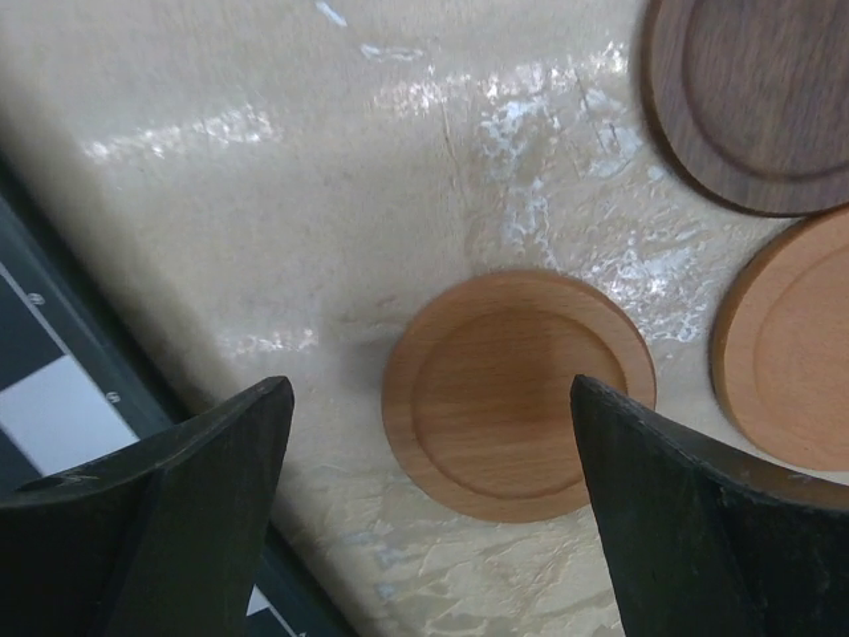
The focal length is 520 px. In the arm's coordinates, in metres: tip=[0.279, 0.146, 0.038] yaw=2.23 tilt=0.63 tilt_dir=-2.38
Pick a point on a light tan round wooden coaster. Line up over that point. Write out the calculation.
Light tan round wooden coaster: at (482, 370)
Going straight down, the gripper lands at: (435, 366)
Offset right in the image: about 0.015 m
Offset up in the image: about -0.002 m
Image right, in the arm's axes = (cos(yaw), sin(yaw)) = (cos(2.23), sin(2.23)) = (-0.612, 0.790)
Image up, in the arm's axes = (-sin(yaw), cos(yaw)) = (-0.790, -0.612)
Move = offset right * image right + offset up * image up = 0.015 * (-0.612, 0.790) + (-0.002) * (-0.790, -0.612) = (-0.008, 0.013) m
Target = tip + move = (0.279, 0.146) + (-0.008, 0.013) = (0.271, 0.159) m
Distance to move = sqrt((-0.008)^2 + 0.013^2) = 0.015 m
Already lined up (within 0.02 m)? 0.015 < 0.02, so yes
